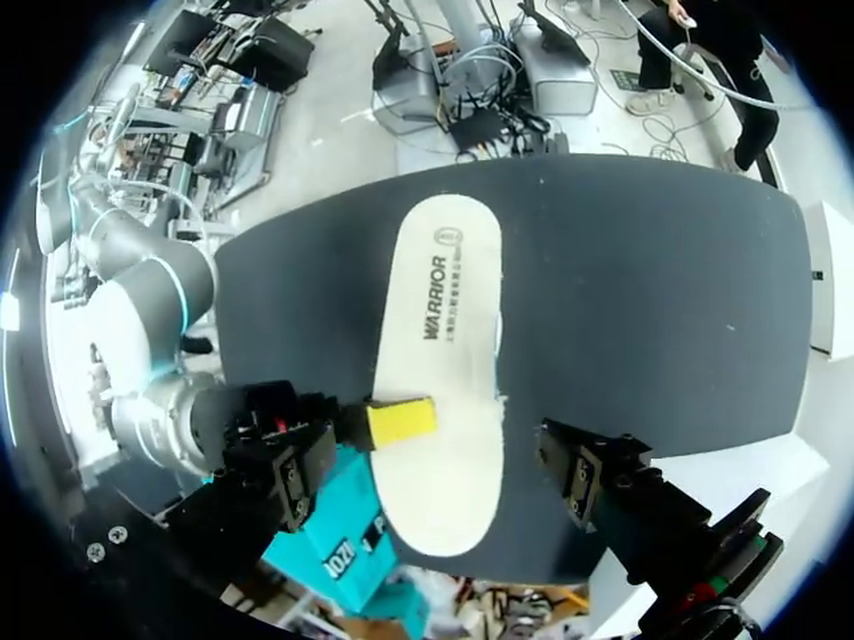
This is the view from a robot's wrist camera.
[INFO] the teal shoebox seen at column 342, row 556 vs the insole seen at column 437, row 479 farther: the teal shoebox
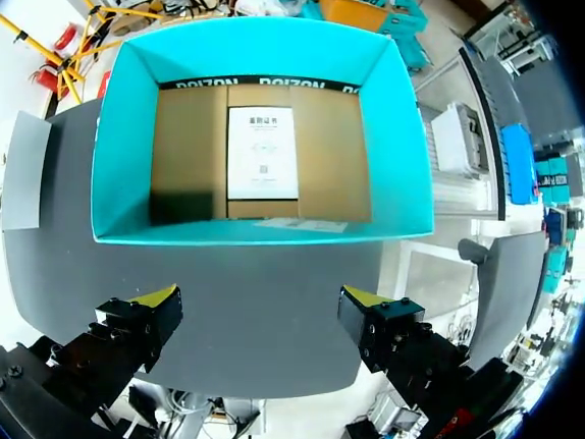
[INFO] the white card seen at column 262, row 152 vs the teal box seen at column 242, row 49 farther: the white card
